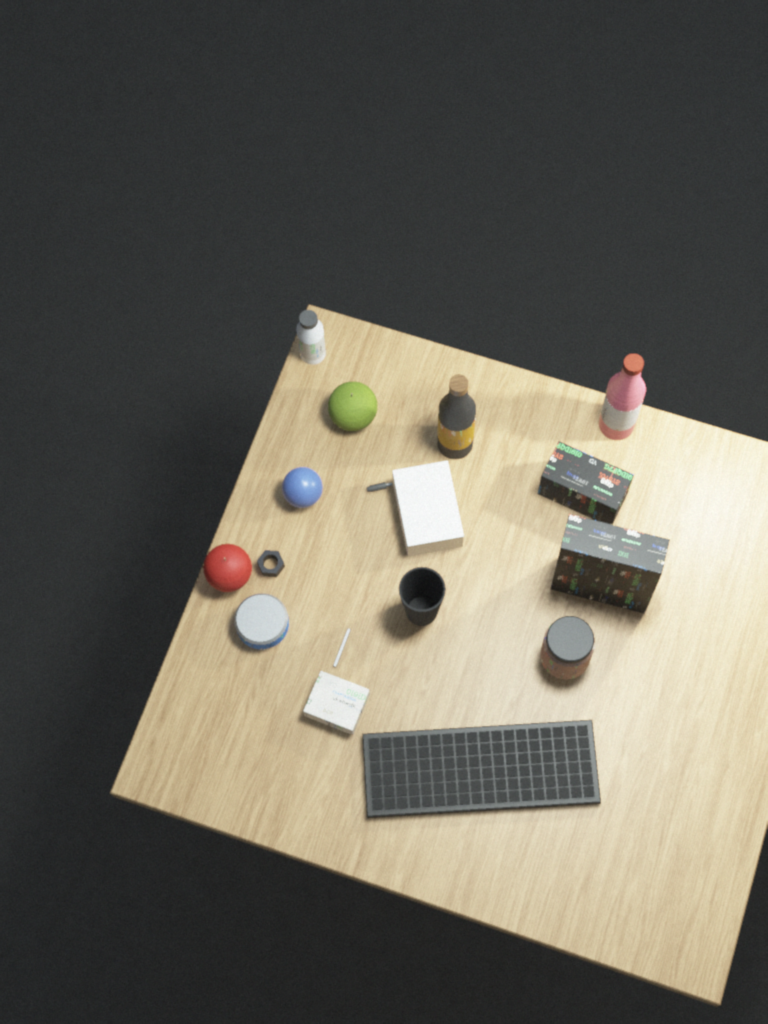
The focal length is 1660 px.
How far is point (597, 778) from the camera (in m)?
2.54
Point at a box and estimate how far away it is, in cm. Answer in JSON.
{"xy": [585, 483], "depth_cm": 264.2}
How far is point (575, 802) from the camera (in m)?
2.52
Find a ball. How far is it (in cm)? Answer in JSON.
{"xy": [302, 487], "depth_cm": 266.5}
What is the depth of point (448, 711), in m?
2.59
